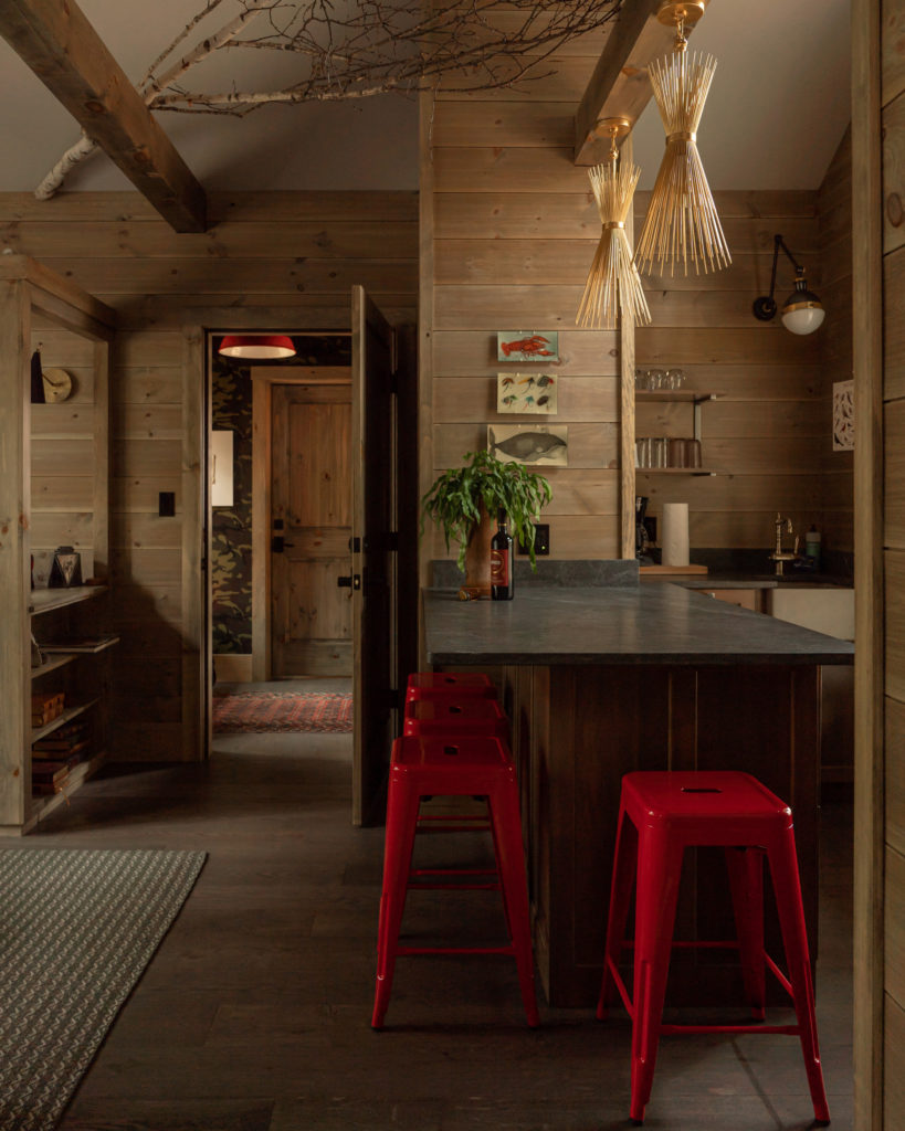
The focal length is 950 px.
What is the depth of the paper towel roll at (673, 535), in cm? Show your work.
Endpoints: (675, 502), (675, 568)
Real size ~ 31.6 cm
Apparent size = 568 - 502 = 66 px
Depth = focal length * real size / apparent size = 950 * 31.6 / 66 = 454.8 cm
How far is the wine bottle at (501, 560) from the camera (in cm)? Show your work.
Endpoints: (502, 510), (501, 600)
Real size ~ 29.0 cm
Apparent size = sqrt((502 - 501)**2 + (600 - 510)**2) = 90 px
Depth = focal length * real size / apparent size = 950 * 29.0 / 90 = 306.1 cm
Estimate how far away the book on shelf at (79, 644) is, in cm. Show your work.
Endpoints: (40, 649), (118, 642)
Real size ~ 34.1 cm
Apparent size = sqrt((118 - 40)**2 + (649 - 642)**2) = 78 px
Depth = focal length * real size / apparent size = 950 * 34.1 / 78 = 415.3 cm
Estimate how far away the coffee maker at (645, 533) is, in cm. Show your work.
Endpoints: (644, 496), (645, 562)
Real size ~ 32.3 cm
Apparent size = sqrt((645 - 644)**2 + (562 - 496)**2) = 66 px
Depth = focal length * real size / apparent size = 950 * 32.3 / 66 = 464.9 cm
